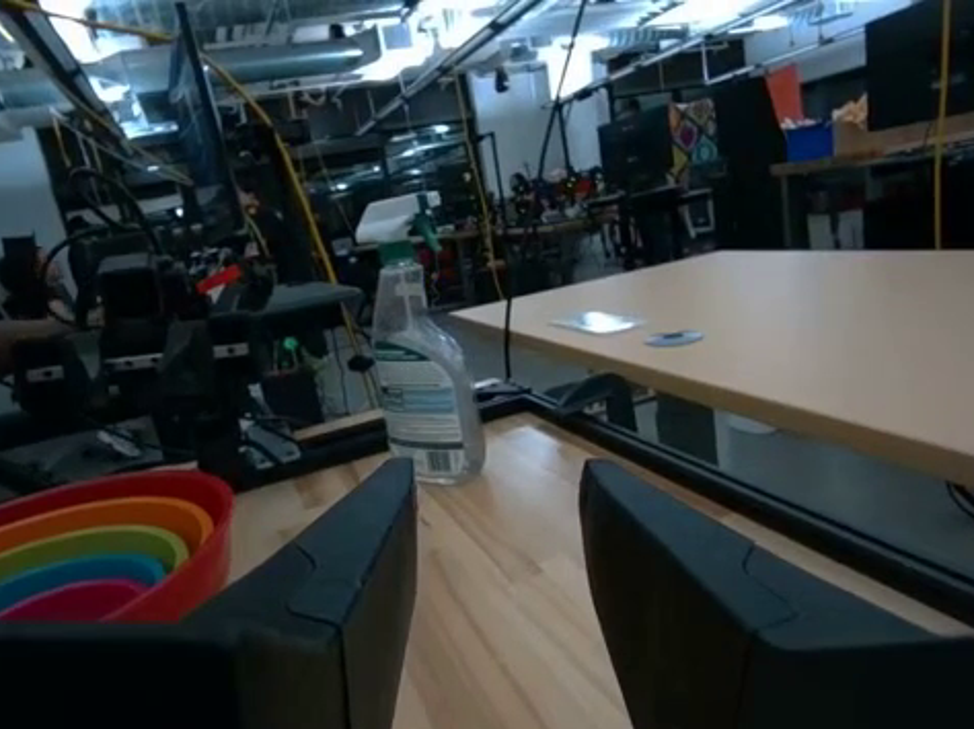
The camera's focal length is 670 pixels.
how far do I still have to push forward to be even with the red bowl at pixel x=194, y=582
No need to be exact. 8 in
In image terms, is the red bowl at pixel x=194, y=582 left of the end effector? yes
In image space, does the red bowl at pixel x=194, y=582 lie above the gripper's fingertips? no
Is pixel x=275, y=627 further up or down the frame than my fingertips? down
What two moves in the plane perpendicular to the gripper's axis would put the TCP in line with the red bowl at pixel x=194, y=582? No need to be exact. 5 in to the left; 7 in down
